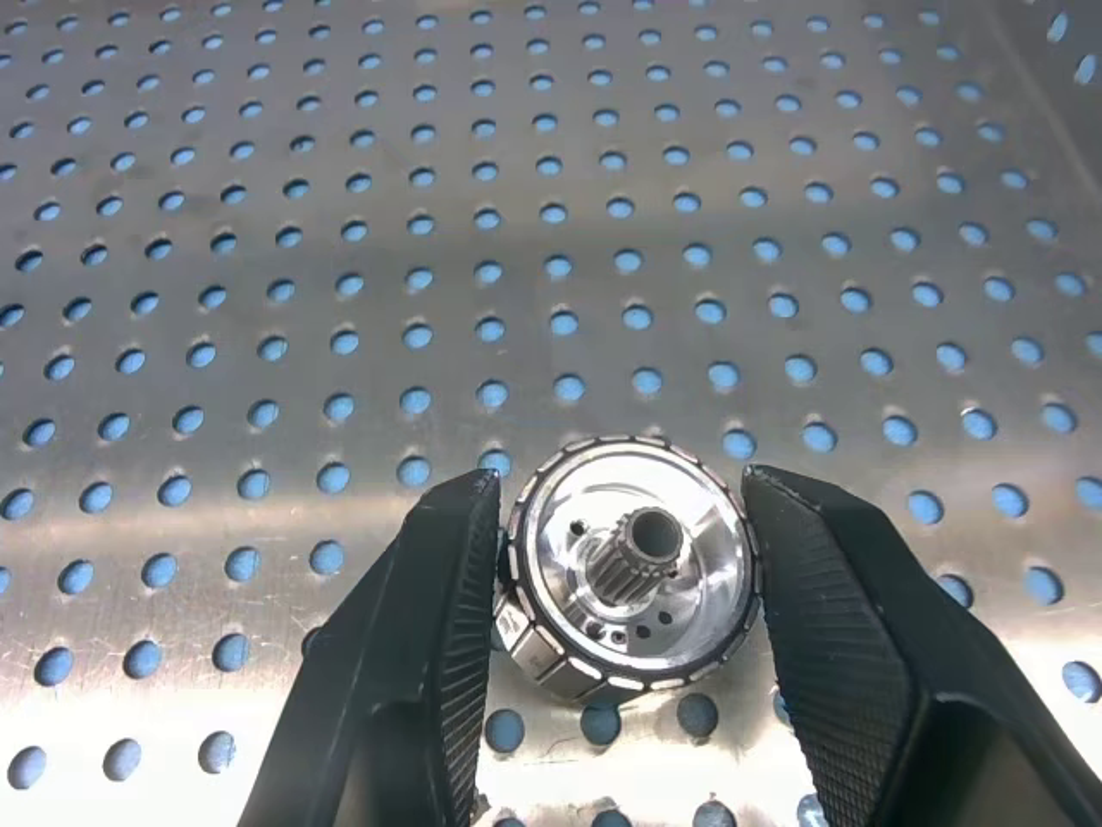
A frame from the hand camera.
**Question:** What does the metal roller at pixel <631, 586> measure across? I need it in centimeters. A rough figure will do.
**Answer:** My estimate is 4 cm.

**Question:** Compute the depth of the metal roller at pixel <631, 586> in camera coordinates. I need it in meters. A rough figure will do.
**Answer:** Looks like 0.09 m.

